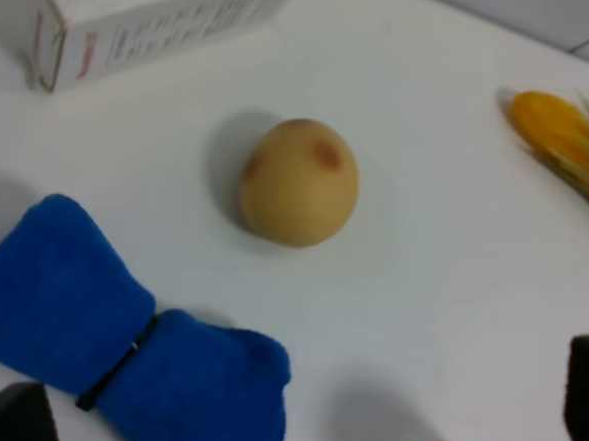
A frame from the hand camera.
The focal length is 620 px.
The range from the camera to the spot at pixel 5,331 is 23.0 cm.
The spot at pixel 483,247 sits 41.2 cm from the camera.
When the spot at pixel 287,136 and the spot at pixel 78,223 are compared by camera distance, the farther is the spot at pixel 287,136.
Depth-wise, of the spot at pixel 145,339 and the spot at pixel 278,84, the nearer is the spot at pixel 145,339.
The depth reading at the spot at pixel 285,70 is 36.4 cm.
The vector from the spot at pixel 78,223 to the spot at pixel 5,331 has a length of 4.7 cm.
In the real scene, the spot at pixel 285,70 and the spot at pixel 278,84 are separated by 1.1 cm, point to point.
